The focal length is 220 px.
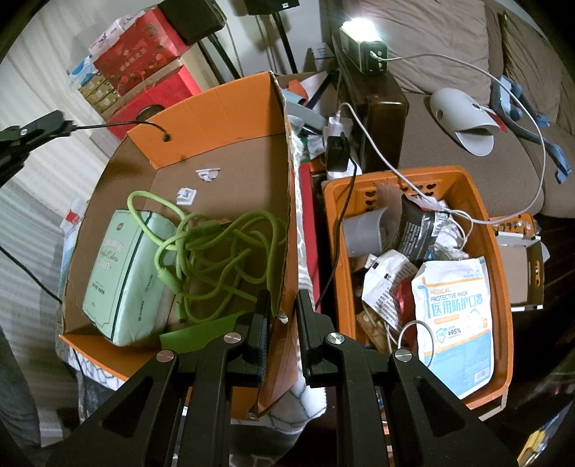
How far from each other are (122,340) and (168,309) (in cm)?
6.8

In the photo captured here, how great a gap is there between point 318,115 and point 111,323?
541mm

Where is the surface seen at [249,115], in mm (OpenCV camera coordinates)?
(-41, -161, 259)

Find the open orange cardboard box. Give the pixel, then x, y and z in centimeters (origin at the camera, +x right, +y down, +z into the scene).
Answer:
[223,104], at (-7.3, -16.8, 23.7)

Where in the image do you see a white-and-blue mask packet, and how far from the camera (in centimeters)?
(456, 316), 17.8 centimeters

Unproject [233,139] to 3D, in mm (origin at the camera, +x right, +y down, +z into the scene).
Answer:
(-69, -143, 293)

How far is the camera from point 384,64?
0.937 ft

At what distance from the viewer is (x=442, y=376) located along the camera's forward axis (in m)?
0.151

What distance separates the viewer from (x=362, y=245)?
0.264 metres

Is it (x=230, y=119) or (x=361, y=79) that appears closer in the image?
(x=230, y=119)

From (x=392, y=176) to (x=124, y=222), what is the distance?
1.074 feet

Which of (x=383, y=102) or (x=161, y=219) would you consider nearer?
(x=161, y=219)

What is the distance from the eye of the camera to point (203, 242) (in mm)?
215

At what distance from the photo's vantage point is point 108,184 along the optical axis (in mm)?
224

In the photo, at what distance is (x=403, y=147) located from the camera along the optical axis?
407mm

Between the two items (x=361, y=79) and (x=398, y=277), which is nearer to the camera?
(x=398, y=277)

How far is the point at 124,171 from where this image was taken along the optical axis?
251mm

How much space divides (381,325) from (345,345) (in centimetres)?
18.4

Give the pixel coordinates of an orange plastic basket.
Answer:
(494,253)

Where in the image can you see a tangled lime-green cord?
(212,252)

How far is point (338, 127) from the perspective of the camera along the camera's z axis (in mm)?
406
